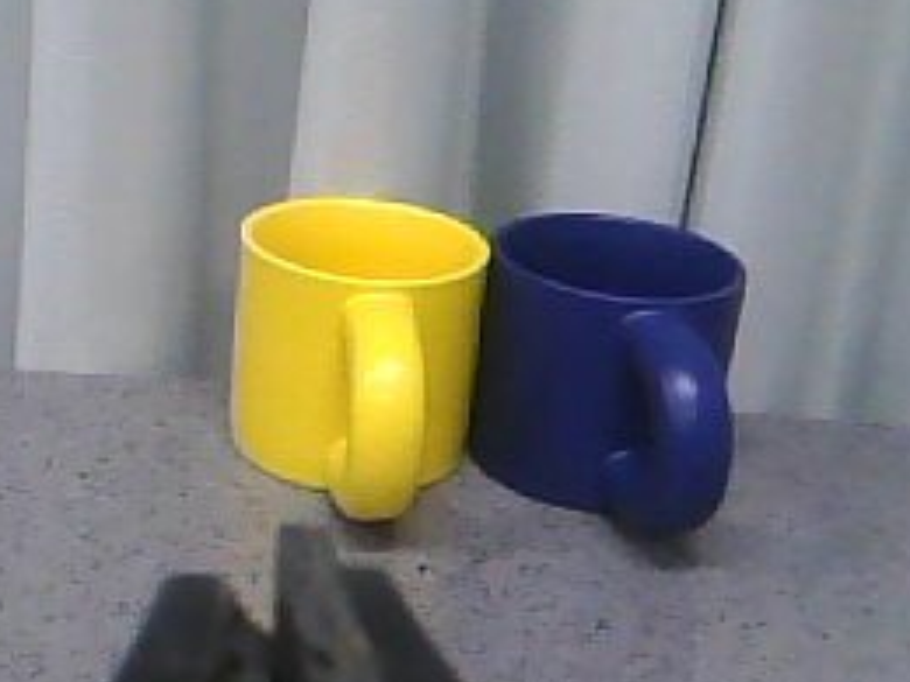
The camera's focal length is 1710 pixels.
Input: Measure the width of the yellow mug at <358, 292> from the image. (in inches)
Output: About 3.3 in
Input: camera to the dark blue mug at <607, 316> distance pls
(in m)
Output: About 0.571 m
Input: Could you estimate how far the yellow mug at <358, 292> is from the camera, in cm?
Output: About 57.2 cm
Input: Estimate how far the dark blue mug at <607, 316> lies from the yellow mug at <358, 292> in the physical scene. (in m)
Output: About 0.083 m
